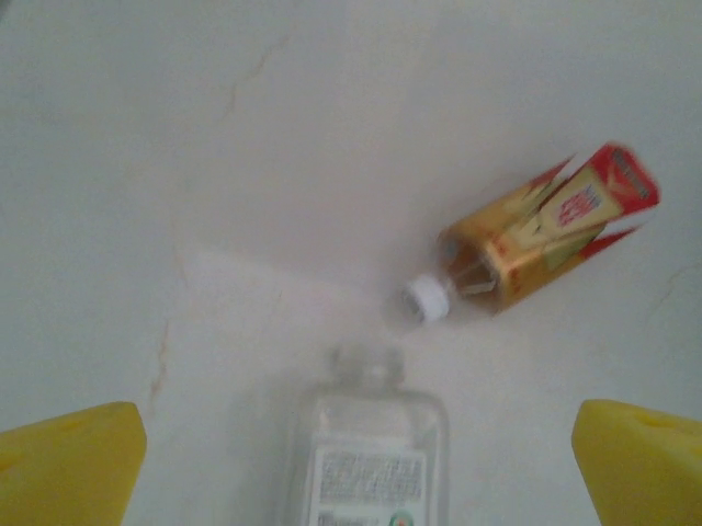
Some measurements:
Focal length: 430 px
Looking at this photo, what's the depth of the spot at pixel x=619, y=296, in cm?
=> ~32.6 cm.
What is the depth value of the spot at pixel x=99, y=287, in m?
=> ~0.276 m.
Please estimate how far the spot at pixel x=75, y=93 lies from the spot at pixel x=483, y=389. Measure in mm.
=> ~359 mm.
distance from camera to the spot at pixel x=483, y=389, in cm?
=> ~29.1 cm.
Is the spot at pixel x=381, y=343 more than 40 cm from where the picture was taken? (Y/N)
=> N.
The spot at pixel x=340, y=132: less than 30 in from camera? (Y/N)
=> Y.
